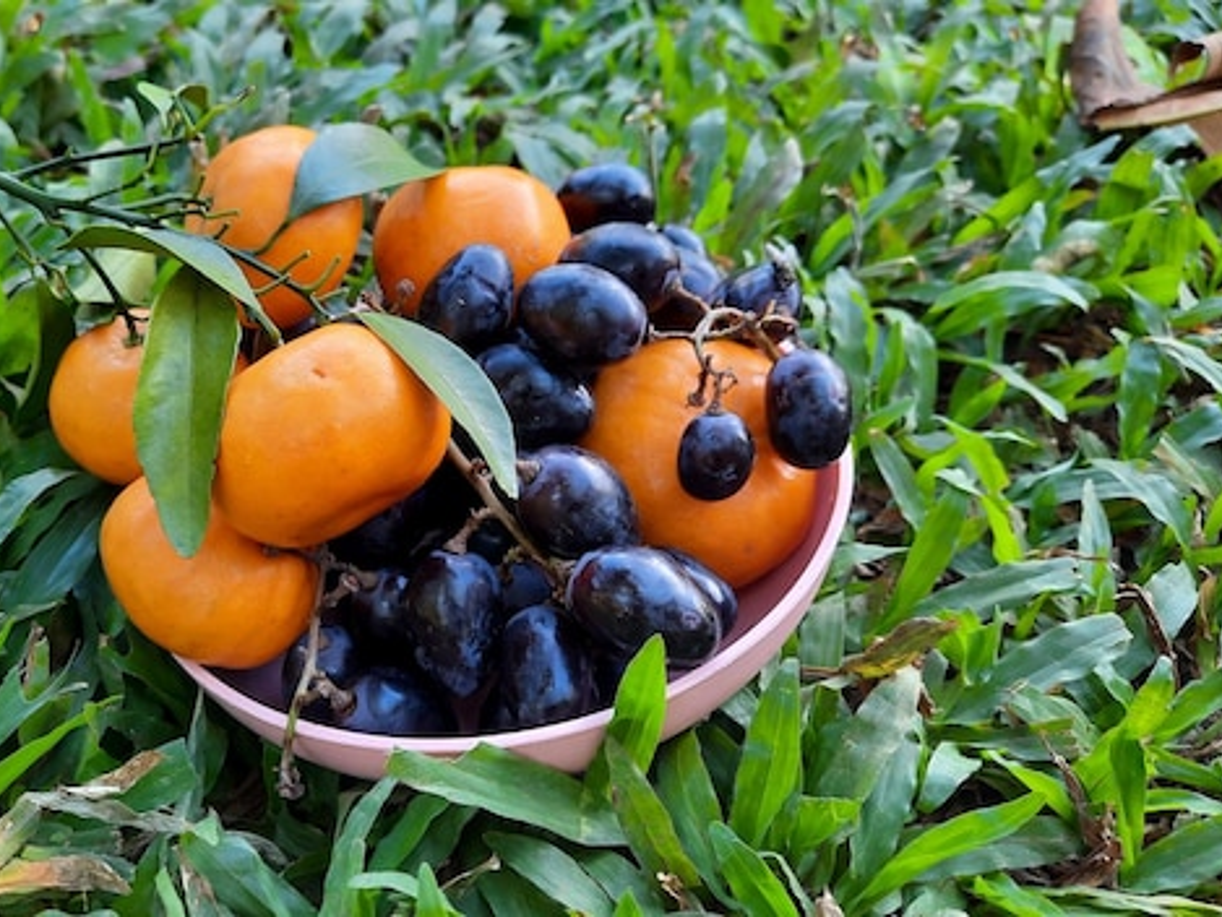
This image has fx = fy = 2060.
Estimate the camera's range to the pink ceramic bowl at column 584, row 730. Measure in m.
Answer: 0.481 meters.
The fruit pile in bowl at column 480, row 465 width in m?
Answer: 0.185 meters.
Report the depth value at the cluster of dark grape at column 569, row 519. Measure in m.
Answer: 0.479 meters.
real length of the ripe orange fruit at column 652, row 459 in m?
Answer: 0.063 meters.
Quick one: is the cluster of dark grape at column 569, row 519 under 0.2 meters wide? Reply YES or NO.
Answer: YES.
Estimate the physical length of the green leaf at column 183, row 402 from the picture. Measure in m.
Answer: 0.064 meters.
